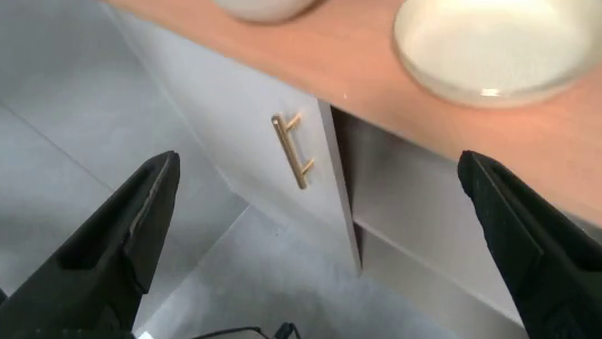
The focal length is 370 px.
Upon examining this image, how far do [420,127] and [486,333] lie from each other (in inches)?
26.53

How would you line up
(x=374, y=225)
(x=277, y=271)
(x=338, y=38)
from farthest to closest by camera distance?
(x=277, y=271)
(x=374, y=225)
(x=338, y=38)

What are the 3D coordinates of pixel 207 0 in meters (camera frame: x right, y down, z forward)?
(-0.090, -0.163, 0.352)

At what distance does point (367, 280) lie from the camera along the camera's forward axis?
0.960 m

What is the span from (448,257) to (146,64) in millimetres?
600

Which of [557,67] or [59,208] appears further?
[59,208]

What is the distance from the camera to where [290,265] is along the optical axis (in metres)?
1.031

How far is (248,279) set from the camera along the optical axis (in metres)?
1.036

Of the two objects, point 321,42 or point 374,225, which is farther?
point 374,225

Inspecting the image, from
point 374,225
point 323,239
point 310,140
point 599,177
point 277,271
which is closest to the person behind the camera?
point 599,177

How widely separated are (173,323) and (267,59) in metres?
0.954

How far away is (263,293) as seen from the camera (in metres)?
1.006

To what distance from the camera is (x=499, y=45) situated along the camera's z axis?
257mm

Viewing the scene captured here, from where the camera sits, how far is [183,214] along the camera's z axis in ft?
3.142

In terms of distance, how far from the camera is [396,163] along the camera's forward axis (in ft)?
2.145

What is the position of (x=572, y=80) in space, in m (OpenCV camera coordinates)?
(0.167, -0.055, 0.227)

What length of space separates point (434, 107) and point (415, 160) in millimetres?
431

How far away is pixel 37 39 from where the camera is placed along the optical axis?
0.529 m

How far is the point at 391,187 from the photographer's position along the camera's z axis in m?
0.630

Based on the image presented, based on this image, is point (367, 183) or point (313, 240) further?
point (313, 240)

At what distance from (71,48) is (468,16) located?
571 mm

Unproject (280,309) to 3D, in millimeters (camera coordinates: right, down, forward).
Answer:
(-53, 369, 973)

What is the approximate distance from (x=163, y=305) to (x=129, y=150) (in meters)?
0.537
